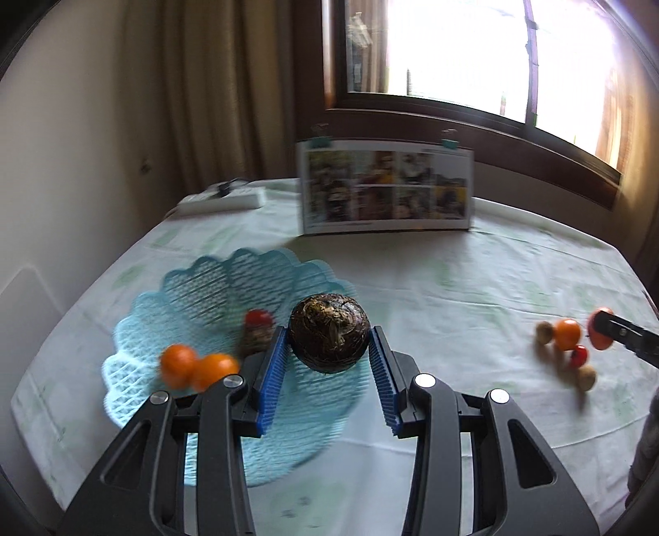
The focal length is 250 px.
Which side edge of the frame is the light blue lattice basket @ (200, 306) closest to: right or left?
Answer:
left
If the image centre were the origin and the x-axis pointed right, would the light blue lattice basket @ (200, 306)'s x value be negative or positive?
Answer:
negative
